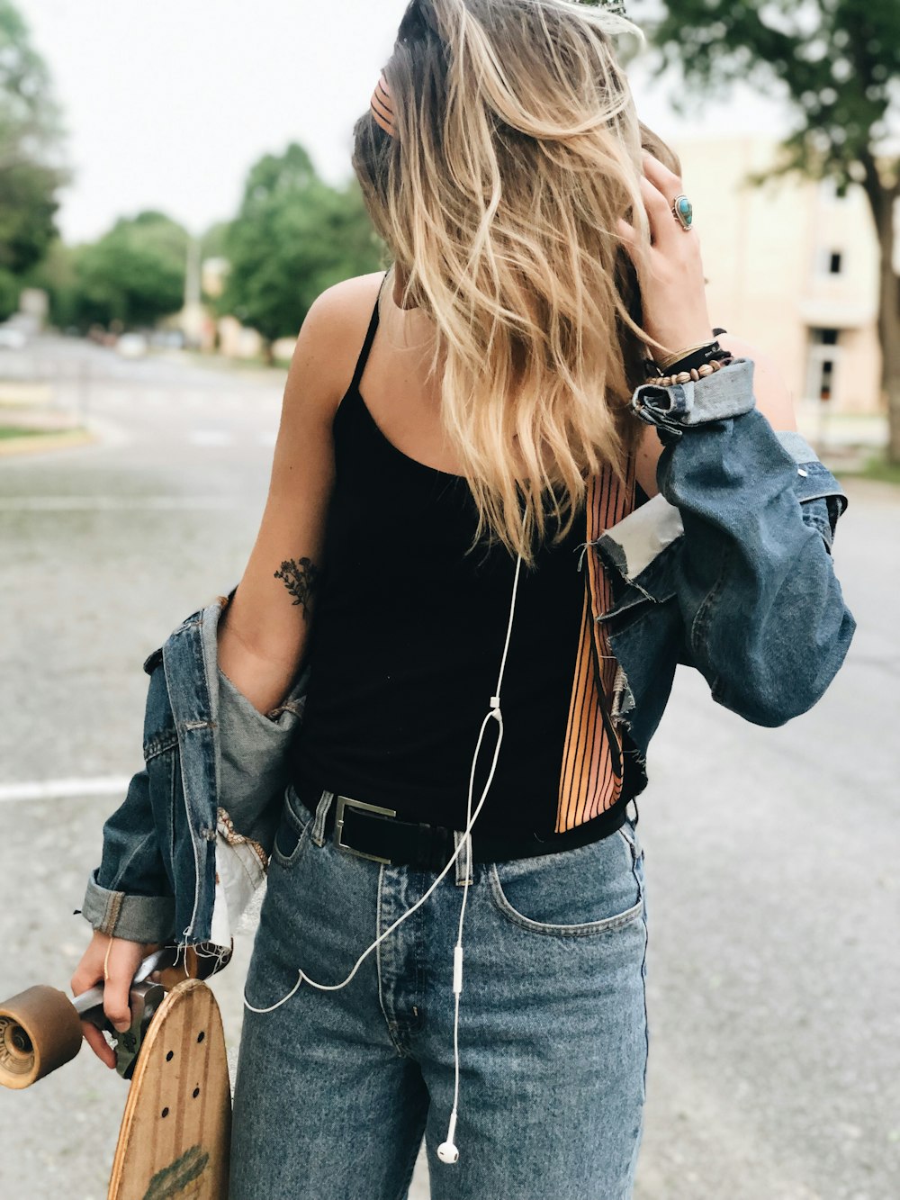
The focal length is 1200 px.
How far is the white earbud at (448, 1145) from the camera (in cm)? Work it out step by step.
Edge pixels: (451, 1111), (454, 1163)
Real span: about 5.6 cm
Apparent span = sqrt((454 - 451)^2 + (1163 - 1111)^2) = 52 px
Depth = focal length * real span / apparent span = 1200 * 5.6 / 52 = 129.2 cm
